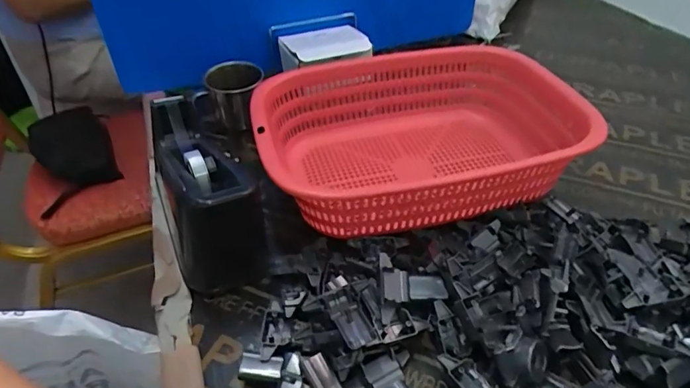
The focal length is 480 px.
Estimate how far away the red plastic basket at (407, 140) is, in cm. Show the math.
Opposite edges: (261, 163), (599, 113)
True span ≈ 38.8 cm
Span in pixels = √((599 − 261)² + (163 − 113)²) = 342 px
Depth = focal length × true span / span in pixels = 480 × 38.8 / 342 = 54.5 cm
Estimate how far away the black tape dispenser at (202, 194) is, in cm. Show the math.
Opposite edges: (179, 95), (236, 287)
True span ≈ 19.9 cm
Span in pixels = √((236 − 179)² + (287 − 95)²) = 200 px
Depth = focal length × true span / span in pixels = 480 × 19.9 / 200 = 47.8 cm
